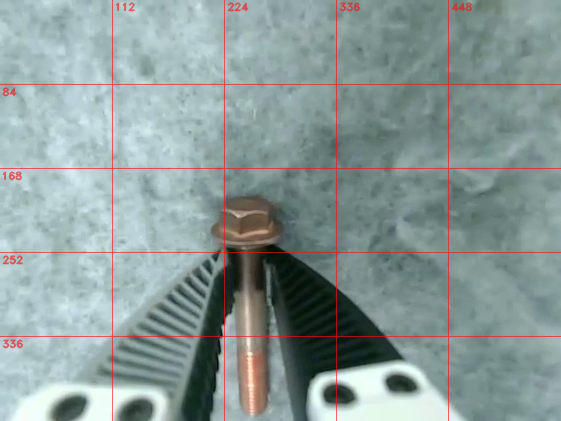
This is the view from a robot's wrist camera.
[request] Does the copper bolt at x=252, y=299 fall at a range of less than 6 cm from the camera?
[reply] No.
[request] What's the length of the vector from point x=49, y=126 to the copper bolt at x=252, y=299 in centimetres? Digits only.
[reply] 7.9
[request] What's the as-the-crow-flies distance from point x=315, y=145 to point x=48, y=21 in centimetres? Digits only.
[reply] 8.1
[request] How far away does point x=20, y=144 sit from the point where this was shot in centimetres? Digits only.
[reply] 11.7
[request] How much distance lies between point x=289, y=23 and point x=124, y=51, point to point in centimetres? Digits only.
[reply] 4.6
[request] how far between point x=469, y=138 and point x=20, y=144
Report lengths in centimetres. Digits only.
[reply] 13.2
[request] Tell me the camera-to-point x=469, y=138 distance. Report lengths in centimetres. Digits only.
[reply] 11.6
